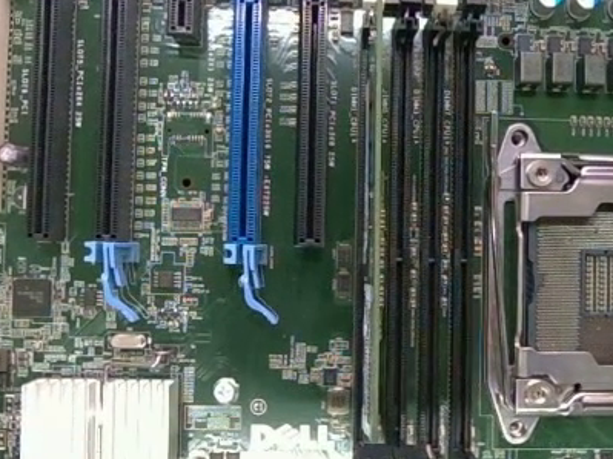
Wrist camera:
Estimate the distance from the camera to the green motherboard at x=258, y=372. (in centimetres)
19.5 cm

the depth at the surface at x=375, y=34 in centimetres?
19.1 cm

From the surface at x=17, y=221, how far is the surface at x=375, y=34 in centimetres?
12.9 cm

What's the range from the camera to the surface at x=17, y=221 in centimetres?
20.2 cm

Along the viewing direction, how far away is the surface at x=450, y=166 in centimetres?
19.5 cm

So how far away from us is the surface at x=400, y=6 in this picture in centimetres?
18.5 cm

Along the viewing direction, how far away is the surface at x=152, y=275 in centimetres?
19.9 cm

